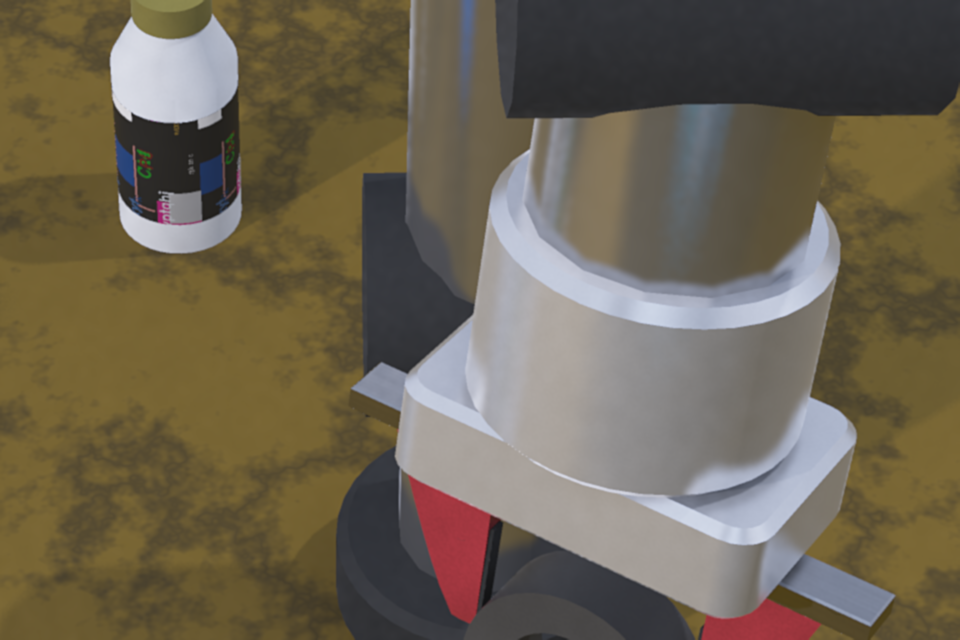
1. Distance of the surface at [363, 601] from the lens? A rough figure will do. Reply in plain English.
Its depth is about 1.1 m.
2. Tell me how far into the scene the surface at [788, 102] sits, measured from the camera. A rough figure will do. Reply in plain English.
The camera is 0.6 m from the surface at [788, 102].
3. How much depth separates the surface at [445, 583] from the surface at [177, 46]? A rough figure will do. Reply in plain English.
My estimate is 0.5 m.
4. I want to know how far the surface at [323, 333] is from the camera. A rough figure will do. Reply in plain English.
Estimated at 1.3 m.
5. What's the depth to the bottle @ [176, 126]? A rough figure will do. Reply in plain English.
1.2 m.
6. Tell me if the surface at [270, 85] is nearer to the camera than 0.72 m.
nope
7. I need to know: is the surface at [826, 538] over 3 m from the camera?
nope
